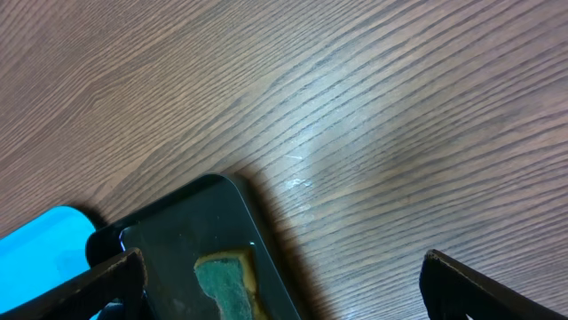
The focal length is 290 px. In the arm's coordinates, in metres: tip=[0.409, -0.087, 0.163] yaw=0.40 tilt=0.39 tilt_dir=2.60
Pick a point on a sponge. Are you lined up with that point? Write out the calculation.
Sponge: at (224, 268)
Where the gripper would land: (327, 177)
Gap right in the image ≈ -0.091 m
Gap up in the image ≈ -0.086 m
Image right, in the arm's axes = (cos(yaw), sin(yaw)) = (cos(0.40), sin(0.40)) = (0.921, 0.389)
Image up, in the arm's axes = (-sin(yaw), cos(yaw)) = (-0.389, 0.921)
Move = gap right · image right + gap up · image up = -0.091 · (0.921, 0.389) + (-0.086) · (-0.389, 0.921) = (-0.050, -0.115) m
Goal = tip + move = (0.409, -0.087) + (-0.050, -0.115) = (0.359, -0.202) m
Length of the move = √((-0.050)² + (-0.115)²) = 0.125 m
Lined up (within 0.02 m)? 0.125 ≥ 0.02, so no
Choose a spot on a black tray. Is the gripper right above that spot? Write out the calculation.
Black tray: at (204, 220)
Where the gripper would land: (327, 177)
Gap right in the image ≈ -0.121 m
Gap up in the image ≈ -0.051 m
Image right, in the arm's axes = (cos(yaw), sin(yaw)) = (cos(0.40), sin(0.40)) = (0.921, 0.389)
Image up, in the arm's axes = (-sin(yaw), cos(yaw)) = (-0.389, 0.921)
Move = gap right · image right + gap up · image up = -0.121 · (0.921, 0.389) + (-0.051) · (-0.389, 0.921) = (-0.092, -0.094) m
Goal = tip + move = (0.409, -0.087) + (-0.092, -0.094) = (0.317, -0.181) m
Length of the move = √((-0.092)² + (-0.094)²) = 0.132 m
Lined up (within 0.02 m)? 0.132 ≥ 0.02, so no
